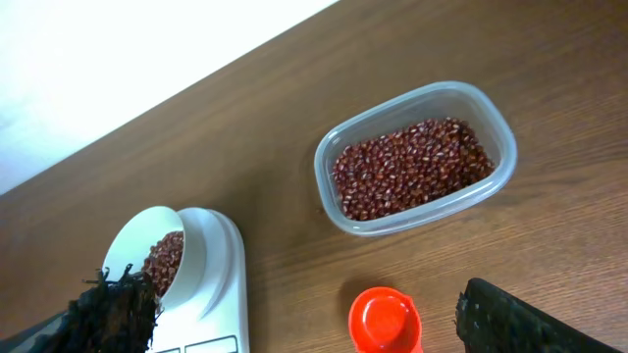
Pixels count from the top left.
TCP to the bowl @ (449, 98) along tool axis: 0.221 meters.
TCP to the scoop @ (385, 320) along tool axis: 0.130 meters.
the scoop @ (385, 320) alignment move from the gripper's centerline: 0.064 meters to the right and 0.160 meters down.
